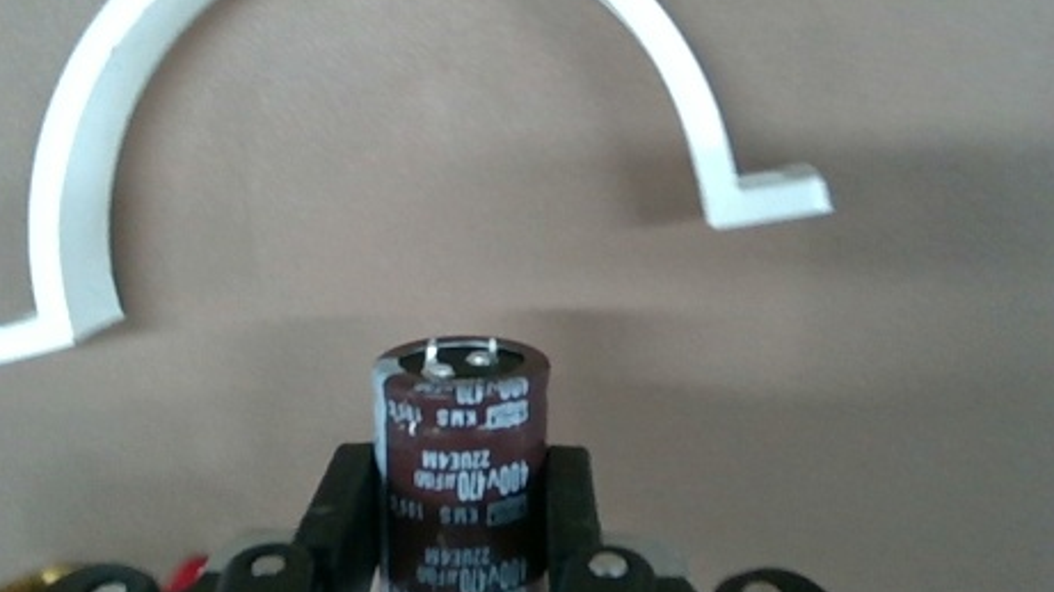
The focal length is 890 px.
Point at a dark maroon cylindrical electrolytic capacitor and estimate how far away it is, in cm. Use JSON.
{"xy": [465, 398], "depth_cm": 13.7}
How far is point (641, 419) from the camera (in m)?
0.22
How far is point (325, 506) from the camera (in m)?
0.14
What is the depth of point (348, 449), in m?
0.16
